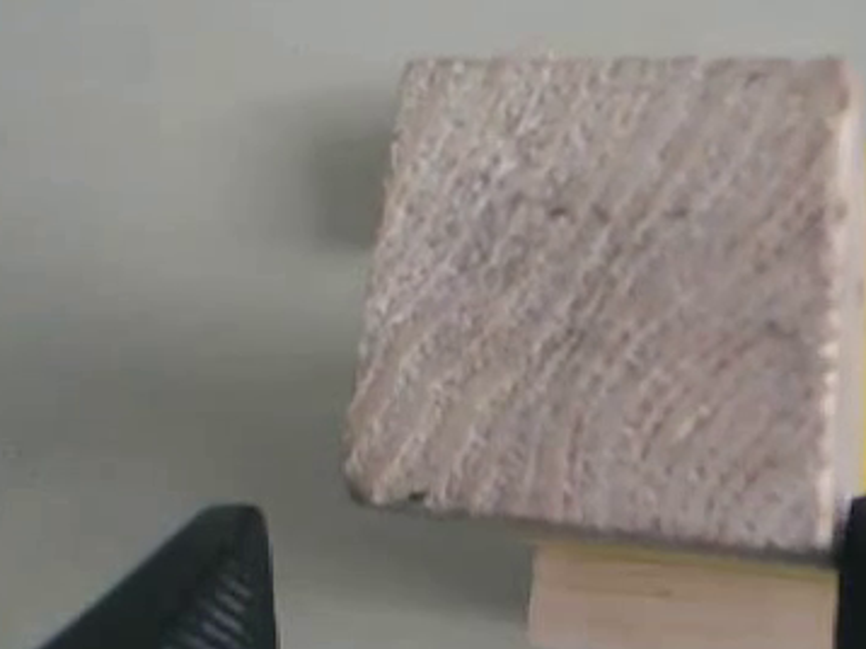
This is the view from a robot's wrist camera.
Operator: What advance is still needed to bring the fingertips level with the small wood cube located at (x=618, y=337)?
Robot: 1.2cm
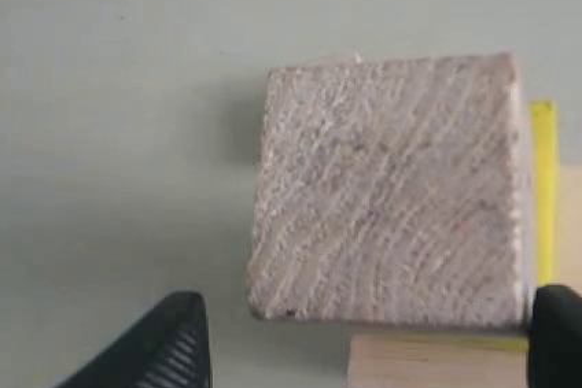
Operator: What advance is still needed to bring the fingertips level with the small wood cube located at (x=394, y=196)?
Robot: 1.6cm
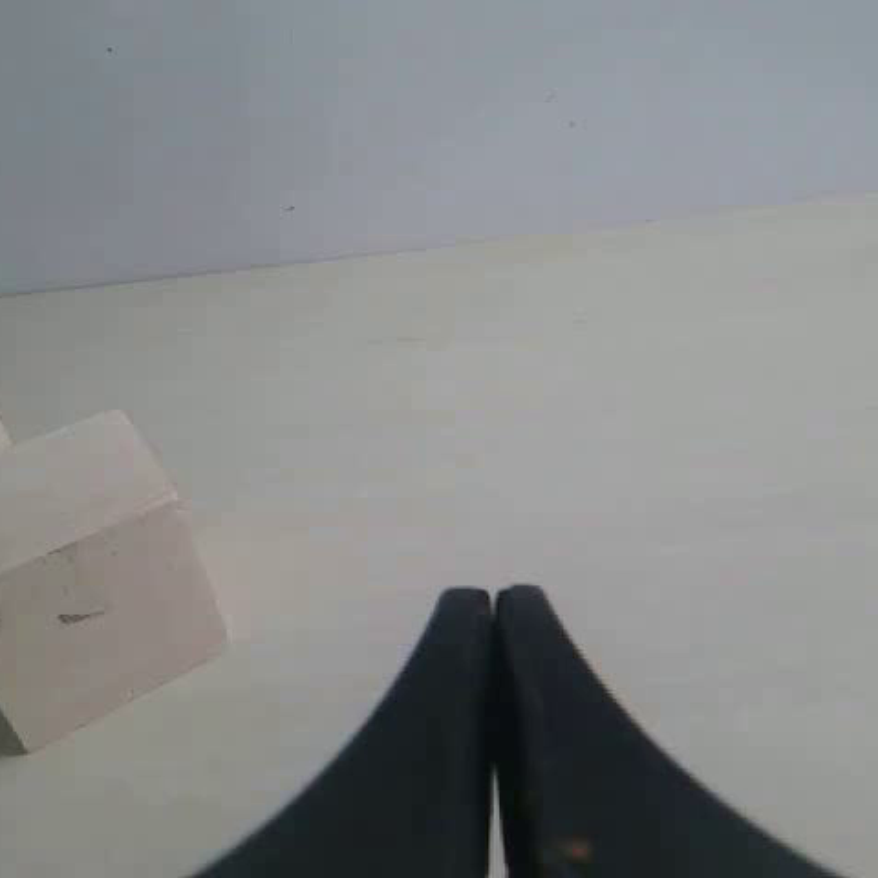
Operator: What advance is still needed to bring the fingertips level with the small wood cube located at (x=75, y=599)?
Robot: 17.2cm
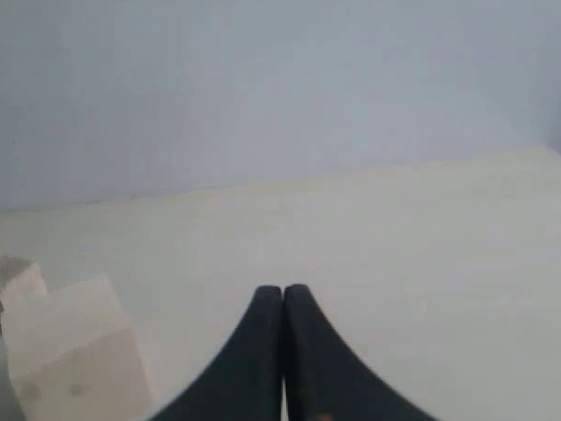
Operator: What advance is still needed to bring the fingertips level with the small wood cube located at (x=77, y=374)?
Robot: 15.3cm
